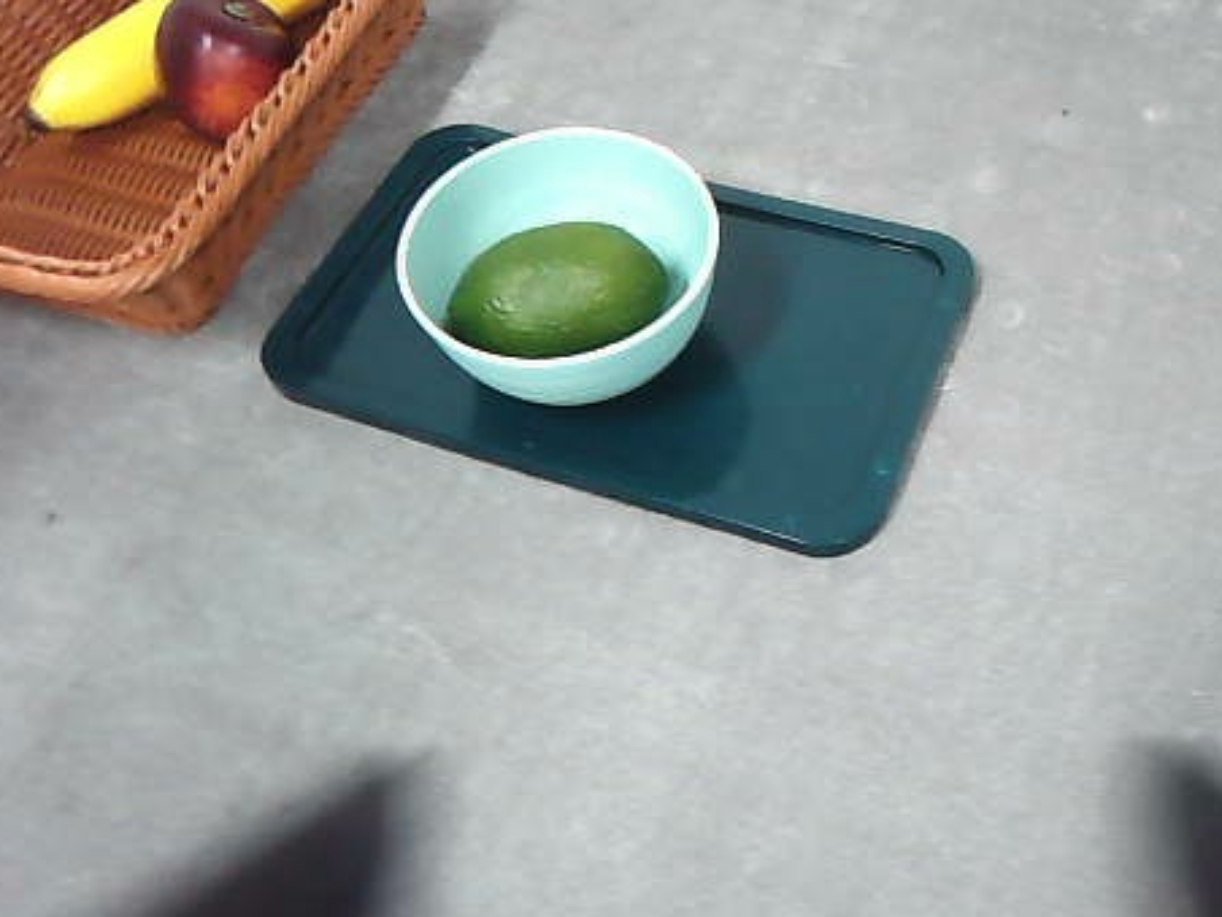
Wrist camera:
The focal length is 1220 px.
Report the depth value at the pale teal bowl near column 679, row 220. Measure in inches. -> About 18.7 inches
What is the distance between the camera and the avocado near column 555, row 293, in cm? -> About 44.5 centimeters
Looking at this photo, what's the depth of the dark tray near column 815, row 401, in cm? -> About 48.0 centimeters
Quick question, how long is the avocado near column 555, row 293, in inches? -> About 3.3 inches
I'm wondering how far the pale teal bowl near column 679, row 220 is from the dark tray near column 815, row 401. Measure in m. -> About 0.088 meters
